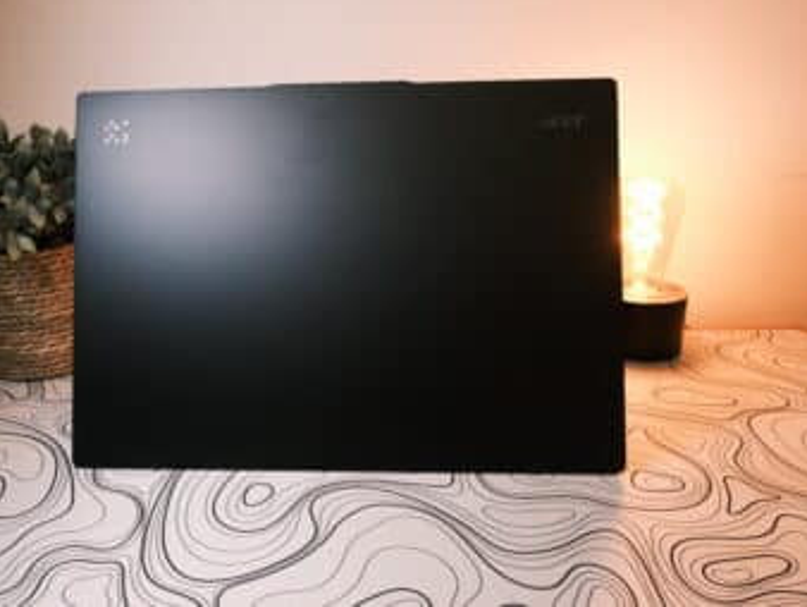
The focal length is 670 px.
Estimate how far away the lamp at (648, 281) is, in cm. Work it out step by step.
Opposite edges: (653, 177), (656, 363)
Actual size ≈ 17.6 cm
Size in the image = √((656 - 653)² + (363 - 177)²) = 186 px
Distance = focal length · actual size / size in the image = 670 · 17.6 / 186 = 63.4 cm
